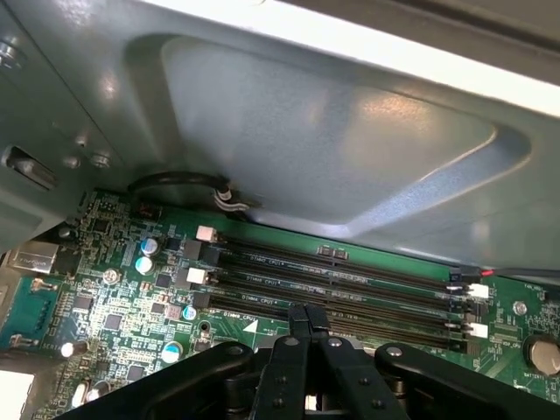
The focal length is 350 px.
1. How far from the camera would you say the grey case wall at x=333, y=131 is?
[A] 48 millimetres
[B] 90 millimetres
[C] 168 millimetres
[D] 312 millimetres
[B]
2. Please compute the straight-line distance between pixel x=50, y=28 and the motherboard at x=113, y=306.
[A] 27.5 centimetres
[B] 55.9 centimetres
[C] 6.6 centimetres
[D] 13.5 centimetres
[D]
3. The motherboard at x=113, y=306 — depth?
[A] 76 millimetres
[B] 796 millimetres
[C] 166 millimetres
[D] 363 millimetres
[C]
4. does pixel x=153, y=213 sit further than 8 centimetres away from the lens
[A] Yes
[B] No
[A]
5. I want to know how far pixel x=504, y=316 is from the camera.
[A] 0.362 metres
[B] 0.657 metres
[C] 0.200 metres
[C]
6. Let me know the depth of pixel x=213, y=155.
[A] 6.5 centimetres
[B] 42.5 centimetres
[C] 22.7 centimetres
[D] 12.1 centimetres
[D]
